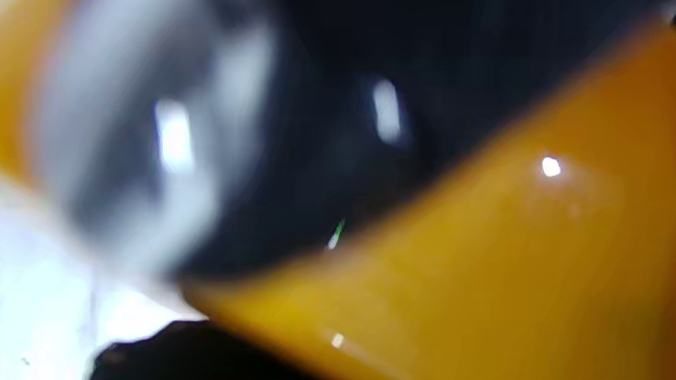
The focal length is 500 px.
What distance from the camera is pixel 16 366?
0.766 ft

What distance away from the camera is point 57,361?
0.256m

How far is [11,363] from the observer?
0.230m

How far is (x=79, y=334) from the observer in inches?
10.18

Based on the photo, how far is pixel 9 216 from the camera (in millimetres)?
192

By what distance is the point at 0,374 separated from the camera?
0.227m

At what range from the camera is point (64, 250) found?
22.2cm

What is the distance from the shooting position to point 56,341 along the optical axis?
0.246 m

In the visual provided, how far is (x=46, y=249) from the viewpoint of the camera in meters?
0.214
